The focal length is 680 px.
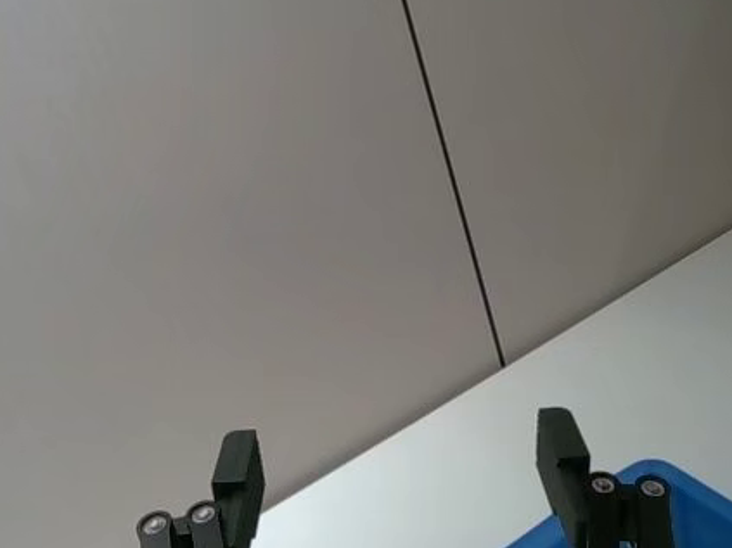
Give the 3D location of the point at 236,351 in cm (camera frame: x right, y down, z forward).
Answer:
(-9.5, 5.6, 51.0)

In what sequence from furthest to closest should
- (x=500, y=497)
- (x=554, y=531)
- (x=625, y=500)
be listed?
(x=500, y=497), (x=554, y=531), (x=625, y=500)

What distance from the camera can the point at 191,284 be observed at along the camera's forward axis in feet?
1.588

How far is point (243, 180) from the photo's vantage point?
1.585ft

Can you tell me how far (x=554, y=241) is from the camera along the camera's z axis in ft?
2.042

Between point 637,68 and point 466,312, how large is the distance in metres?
0.282

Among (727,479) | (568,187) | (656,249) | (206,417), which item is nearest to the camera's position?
(727,479)

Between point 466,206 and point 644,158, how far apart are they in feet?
0.684

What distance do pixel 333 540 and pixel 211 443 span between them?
0.370 feet

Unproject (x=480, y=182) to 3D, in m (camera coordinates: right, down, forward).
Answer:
(0.097, -0.078, 0.572)

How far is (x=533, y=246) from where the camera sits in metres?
0.613

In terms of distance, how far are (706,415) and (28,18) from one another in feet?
1.707

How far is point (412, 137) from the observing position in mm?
534

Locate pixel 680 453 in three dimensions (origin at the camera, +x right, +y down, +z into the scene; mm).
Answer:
(211, 120, 462)

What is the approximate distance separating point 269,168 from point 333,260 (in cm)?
8.8

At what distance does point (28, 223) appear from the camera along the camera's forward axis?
1.408ft

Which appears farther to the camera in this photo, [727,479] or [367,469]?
[367,469]

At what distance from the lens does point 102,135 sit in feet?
1.430

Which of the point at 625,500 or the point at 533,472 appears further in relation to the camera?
the point at 533,472

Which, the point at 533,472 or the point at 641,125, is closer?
the point at 533,472

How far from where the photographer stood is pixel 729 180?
0.710 metres

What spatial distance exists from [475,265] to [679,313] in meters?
0.193

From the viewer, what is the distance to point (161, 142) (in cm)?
45.2
